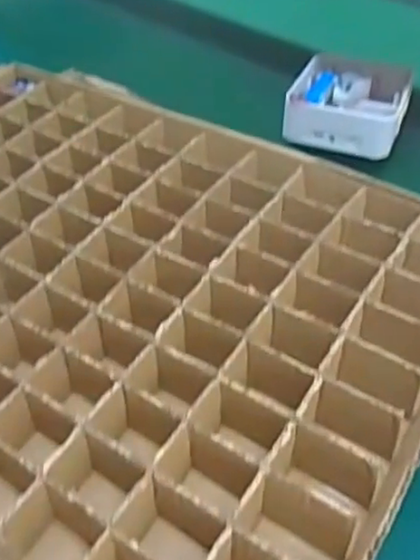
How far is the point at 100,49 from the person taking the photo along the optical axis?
73.7cm

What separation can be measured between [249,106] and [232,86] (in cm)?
3.9

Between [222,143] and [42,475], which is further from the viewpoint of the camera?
[222,143]

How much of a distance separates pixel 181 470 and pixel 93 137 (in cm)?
25.4

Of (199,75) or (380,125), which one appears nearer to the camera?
(380,125)

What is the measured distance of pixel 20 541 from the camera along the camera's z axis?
29.7cm

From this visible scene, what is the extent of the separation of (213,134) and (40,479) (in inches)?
10.69

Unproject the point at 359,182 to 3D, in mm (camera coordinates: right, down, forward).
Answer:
(95, -63, 407)

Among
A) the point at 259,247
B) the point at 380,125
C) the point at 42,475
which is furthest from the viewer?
the point at 380,125

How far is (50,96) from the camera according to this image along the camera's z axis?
508 mm

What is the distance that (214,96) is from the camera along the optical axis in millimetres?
661

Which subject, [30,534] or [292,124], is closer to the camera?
[30,534]

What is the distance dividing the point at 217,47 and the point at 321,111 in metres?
0.214

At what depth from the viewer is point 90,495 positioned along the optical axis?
0.322m

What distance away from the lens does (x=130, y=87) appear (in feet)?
2.260

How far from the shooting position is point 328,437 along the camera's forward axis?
292 mm

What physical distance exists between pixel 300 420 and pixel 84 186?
214 mm

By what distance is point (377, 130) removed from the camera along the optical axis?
0.541 m

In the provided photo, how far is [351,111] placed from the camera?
1.789 ft

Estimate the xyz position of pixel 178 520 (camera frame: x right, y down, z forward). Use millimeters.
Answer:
(-15, 113, 310)

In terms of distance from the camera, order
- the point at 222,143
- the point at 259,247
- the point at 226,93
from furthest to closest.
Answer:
the point at 226,93 → the point at 222,143 → the point at 259,247

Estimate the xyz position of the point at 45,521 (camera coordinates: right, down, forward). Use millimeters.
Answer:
(-78, 113, 305)

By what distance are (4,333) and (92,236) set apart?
80mm
